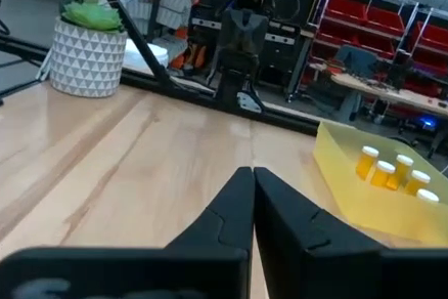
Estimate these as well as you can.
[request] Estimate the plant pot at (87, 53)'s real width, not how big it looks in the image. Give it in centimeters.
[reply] 12.4 centimetres.
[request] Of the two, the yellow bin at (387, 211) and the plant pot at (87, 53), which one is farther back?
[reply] The plant pot.
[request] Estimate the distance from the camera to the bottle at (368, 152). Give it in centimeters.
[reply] 57.1 centimetres.
